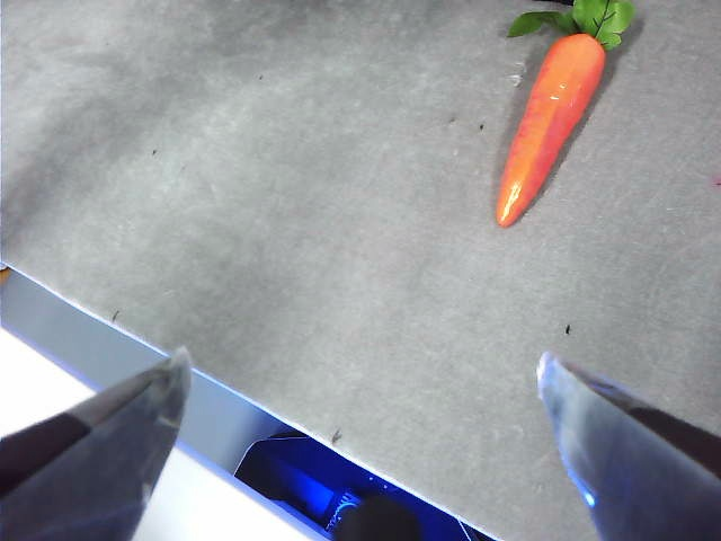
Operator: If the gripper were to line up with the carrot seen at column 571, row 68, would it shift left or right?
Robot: Right
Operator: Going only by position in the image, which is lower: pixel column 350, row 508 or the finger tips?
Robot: Pixel column 350, row 508
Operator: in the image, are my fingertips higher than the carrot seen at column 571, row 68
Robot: No
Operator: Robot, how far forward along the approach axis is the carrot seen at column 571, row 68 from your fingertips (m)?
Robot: 0.248 m
